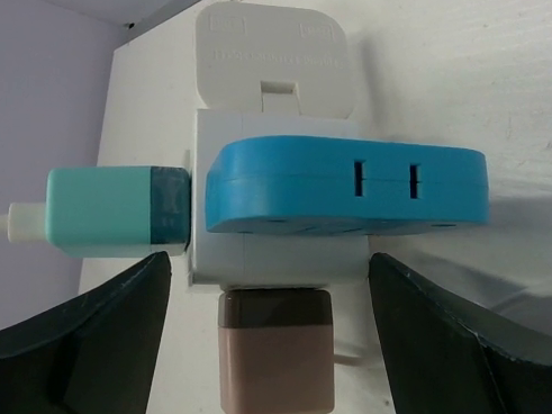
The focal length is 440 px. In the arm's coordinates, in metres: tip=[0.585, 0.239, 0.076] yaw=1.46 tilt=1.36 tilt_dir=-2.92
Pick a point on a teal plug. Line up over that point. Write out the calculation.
Teal plug: pixel (107, 210)
Spot straight below the gripper: (269, 263)
Gap right in the image: about -0.009 m
Gap up in the image: about 0.012 m
Image right, in the arm's axes = (cos(yaw), sin(yaw)) = (cos(1.46), sin(1.46)) = (0.111, 0.994)
Image up, in the arm's axes = (-sin(yaw), cos(yaw)) = (-0.994, 0.111)
Move = gap right * image right + gap up * image up = -0.009 * (0.111, 0.994) + 0.012 * (-0.994, 0.111) = (-0.013, -0.008) m
Goal = tip + move = (0.585, 0.239) + (-0.013, -0.008) = (0.572, 0.231) m
Length of the move = sqrt((-0.013)^2 + (-0.008)^2) = 0.015 m
Lined up already (within 0.02 m)? 0.015 < 0.02, so yes
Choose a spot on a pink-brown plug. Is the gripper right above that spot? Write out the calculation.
Pink-brown plug: pixel (278, 370)
Spot straight below the gripper: (269, 263)
Gap right in the image: about -0.001 m
Gap up in the image: about -0.034 m
Image right, in the arm's axes = (cos(yaw), sin(yaw)) = (cos(1.46), sin(1.46)) = (0.111, 0.994)
Image up, in the arm's axes = (-sin(yaw), cos(yaw)) = (-0.994, 0.111)
Move = gap right * image right + gap up * image up = -0.001 * (0.111, 0.994) + (-0.034) * (-0.994, 0.111) = (0.034, -0.005) m
Goal = tip + move = (0.585, 0.239) + (0.034, -0.005) = (0.619, 0.234) m
Length of the move = sqrt(0.034^2 + (-0.005)^2) = 0.034 m
Lined up (within 0.02 m)? 0.034 >= 0.02, so no
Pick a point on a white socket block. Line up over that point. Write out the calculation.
White socket block: pixel (276, 254)
Spot straight below the gripper: (269, 263)
Gap right in the image: about 0.016 m
Gap up in the image: about -0.001 m
Image right, in the arm's axes = (cos(yaw), sin(yaw)) = (cos(1.46), sin(1.46)) = (0.111, 0.994)
Image up, in the arm's axes = (-sin(yaw), cos(yaw)) = (-0.994, 0.111)
Move = gap right * image right + gap up * image up = 0.016 * (0.111, 0.994) + (-0.001) * (-0.994, 0.111) = (0.003, 0.016) m
Goal = tip + move = (0.585, 0.239) + (0.003, 0.016) = (0.588, 0.255) m
Length of the move = sqrt(0.003^2 + 0.016^2) = 0.016 m
Lined up already (within 0.02 m)? 0.016 < 0.02, so yes
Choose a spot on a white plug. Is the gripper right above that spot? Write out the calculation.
White plug: pixel (270, 57)
Spot straight below the gripper: (269, 263)
Gap right in the image: about 0.002 m
Gap up in the image: about 0.079 m
Image right, in the arm's axes = (cos(yaw), sin(yaw)) = (cos(1.46), sin(1.46)) = (0.111, 0.994)
Image up, in the arm's axes = (-sin(yaw), cos(yaw)) = (-0.994, 0.111)
Move = gap right * image right + gap up * image up = 0.002 * (0.111, 0.994) + 0.079 * (-0.994, 0.111) = (-0.078, 0.011) m
Goal = tip + move = (0.585, 0.239) + (-0.078, 0.011) = (0.507, 0.250) m
Length of the move = sqrt((-0.078)^2 + 0.011^2) = 0.079 m
Lined up (within 0.02 m)? 0.079 >= 0.02, so no
